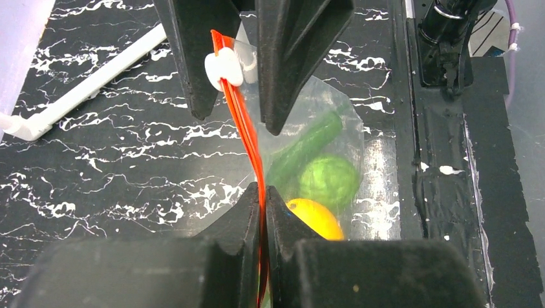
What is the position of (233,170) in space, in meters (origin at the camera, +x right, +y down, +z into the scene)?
(-0.060, 0.026, 0.427)

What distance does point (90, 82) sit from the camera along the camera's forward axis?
49.4cm

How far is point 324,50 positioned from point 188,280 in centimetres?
14.1

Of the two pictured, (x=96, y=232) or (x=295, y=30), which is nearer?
(x=295, y=30)

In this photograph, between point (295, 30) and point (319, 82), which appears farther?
point (319, 82)

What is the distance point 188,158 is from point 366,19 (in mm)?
380

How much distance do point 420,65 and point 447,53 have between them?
0.039 metres

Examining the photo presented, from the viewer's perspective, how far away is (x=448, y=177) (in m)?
0.382

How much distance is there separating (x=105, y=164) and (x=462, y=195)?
54.3 cm

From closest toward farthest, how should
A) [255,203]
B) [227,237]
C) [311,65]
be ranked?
[227,237] < [255,203] < [311,65]

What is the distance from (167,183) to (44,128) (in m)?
0.265

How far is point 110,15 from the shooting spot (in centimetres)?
57.5

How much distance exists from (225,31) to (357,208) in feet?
0.986

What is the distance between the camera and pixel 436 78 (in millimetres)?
421

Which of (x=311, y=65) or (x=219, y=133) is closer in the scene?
(x=311, y=65)

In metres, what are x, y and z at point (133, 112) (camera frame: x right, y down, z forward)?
(-0.246, -0.074, 0.488)

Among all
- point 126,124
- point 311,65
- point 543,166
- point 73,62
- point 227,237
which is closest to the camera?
point 227,237

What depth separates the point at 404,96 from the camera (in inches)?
16.79

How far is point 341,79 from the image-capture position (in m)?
0.450

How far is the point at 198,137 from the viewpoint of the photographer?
1.489 feet

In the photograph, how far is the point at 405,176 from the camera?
39.2 centimetres

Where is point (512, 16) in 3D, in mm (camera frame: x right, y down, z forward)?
(368, -211, 434)

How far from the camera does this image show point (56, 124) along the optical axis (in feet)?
1.656
